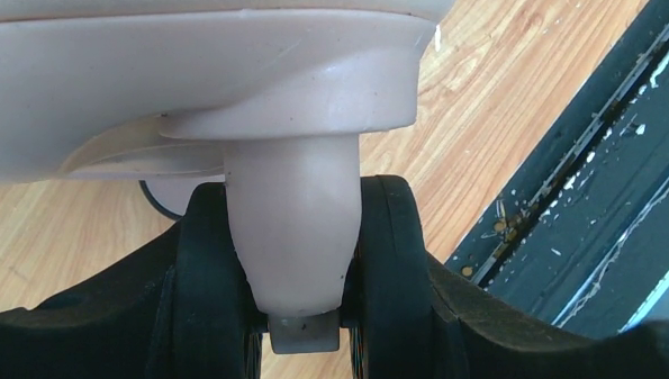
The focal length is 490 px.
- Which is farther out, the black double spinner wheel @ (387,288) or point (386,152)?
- Point (386,152)
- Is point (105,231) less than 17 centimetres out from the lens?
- No
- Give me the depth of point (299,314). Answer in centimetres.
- 9 centimetres
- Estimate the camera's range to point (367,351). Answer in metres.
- 0.09 metres
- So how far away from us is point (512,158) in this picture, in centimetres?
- 33 centimetres
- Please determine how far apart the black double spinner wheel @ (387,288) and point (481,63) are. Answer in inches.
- 10 inches
